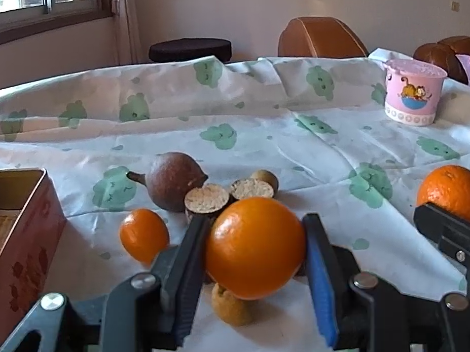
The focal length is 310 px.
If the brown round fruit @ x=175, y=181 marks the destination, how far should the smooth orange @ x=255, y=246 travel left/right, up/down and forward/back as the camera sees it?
left by 0.058 m; up by 0.006 m; forward by 0.125 m
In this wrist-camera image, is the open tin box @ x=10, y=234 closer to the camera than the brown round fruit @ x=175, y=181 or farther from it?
closer
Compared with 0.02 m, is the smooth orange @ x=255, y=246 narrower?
no
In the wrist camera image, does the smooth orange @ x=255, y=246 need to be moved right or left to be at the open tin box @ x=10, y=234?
left
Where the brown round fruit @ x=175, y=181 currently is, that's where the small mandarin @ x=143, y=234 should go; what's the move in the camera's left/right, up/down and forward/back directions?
right by 0.013 m; up by 0.031 m; forward by 0.038 m
